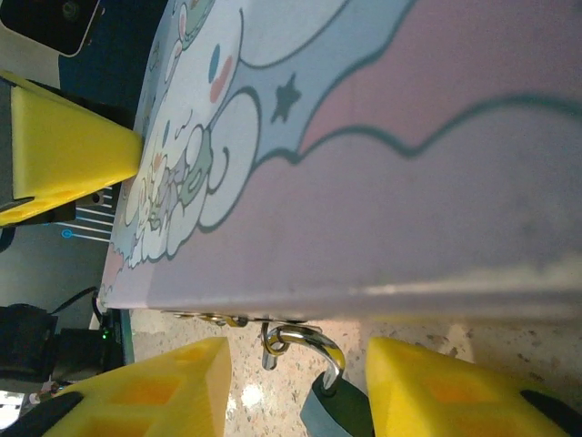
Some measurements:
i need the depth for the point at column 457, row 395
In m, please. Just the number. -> 0.071
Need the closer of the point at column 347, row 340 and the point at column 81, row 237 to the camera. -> point at column 347, row 340
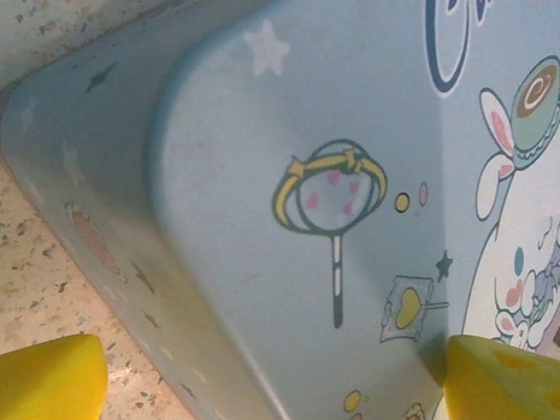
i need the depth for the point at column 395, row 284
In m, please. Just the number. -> 0.075
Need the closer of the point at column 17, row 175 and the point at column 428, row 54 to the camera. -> point at column 428, row 54
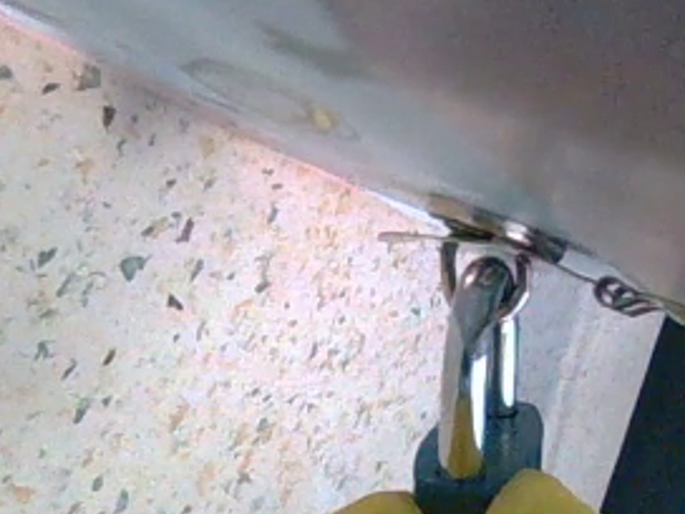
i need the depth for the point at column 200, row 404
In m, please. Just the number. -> 0.148
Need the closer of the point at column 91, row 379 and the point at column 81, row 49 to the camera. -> point at column 81, row 49
